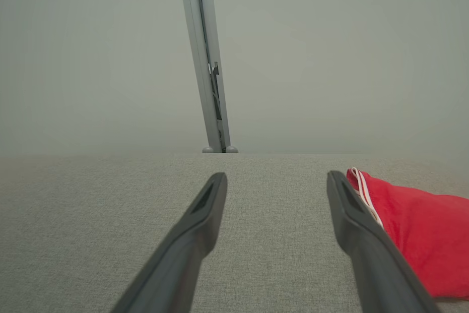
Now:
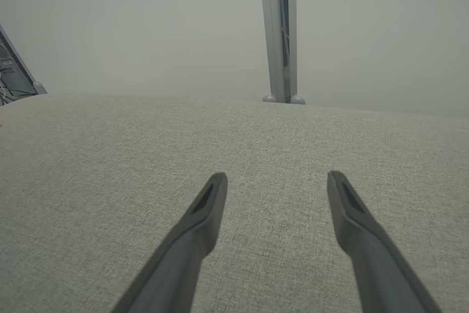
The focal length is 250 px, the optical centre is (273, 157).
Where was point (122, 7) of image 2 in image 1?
[72, 80]
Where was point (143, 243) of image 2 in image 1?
[125, 246]
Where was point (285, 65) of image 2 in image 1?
[219, 123]
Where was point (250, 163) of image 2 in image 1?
[192, 193]
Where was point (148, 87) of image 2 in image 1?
[94, 146]
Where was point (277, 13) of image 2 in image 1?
[209, 86]
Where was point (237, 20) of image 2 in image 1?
[177, 91]
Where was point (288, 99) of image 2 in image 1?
[223, 149]
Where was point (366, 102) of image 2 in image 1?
[284, 147]
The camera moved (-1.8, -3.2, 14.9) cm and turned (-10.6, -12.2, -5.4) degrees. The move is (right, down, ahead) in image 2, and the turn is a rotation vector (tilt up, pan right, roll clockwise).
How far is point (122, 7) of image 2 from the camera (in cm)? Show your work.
Same point in image 1: (72, 80)
Lens distortion: too large to triangulate
Estimated depth ~ 64.5 cm
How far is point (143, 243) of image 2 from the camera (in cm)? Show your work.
Same point in image 1: (125, 246)
Lens distortion: small
Corrected for the turn = (125, 246) rotated by (10.6, 12.2, 5.4) degrees = (189, 181)
Disparity in y = 181 - 243 = -62 px
Pixels from centre = 181 - 157 = 24 px
Depth = (focal length * move down - pixels from centre * move ahead) / disparity = (250 * (-3.2) - 24 * 14.9) / (-62) = (-800 - 357.6) / (-62) = -1157.6 / (-62) = 18.7 cm
